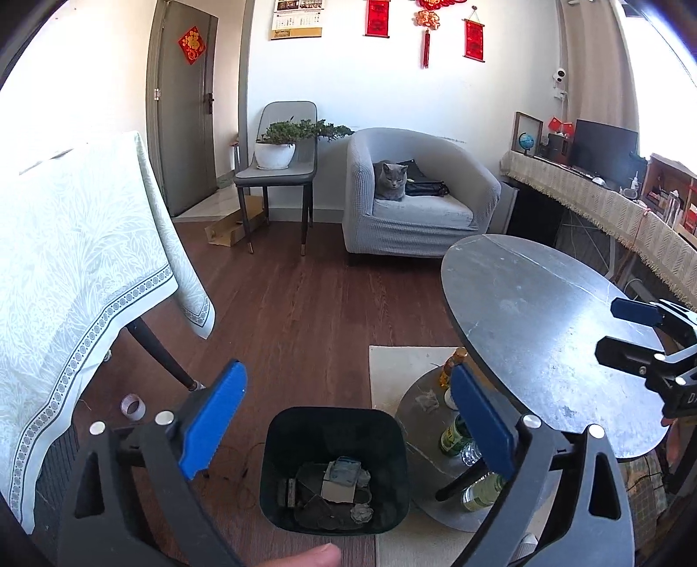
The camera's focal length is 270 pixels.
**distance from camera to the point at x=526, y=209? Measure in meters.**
Close to 1.4 m.

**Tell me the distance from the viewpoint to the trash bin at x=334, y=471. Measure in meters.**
That's 0.5 m.

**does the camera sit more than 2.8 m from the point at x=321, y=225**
No.

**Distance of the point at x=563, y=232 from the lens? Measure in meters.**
Roughly 1.4 m from the viewpoint.

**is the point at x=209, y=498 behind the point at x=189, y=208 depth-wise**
No.

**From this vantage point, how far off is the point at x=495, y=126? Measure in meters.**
The depth is 1.3 m.

